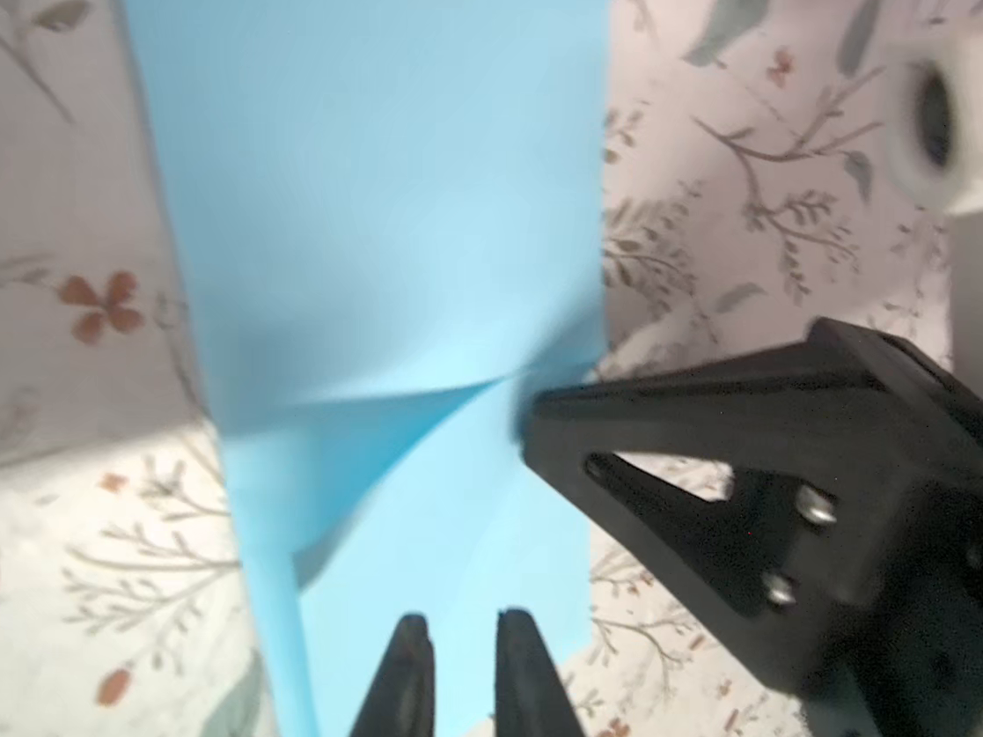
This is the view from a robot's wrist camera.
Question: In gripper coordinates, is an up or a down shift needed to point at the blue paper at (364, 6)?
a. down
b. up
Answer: b.

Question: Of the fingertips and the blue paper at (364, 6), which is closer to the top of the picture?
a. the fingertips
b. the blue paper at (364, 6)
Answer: b.

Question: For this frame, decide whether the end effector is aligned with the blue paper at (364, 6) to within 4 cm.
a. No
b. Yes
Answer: a.

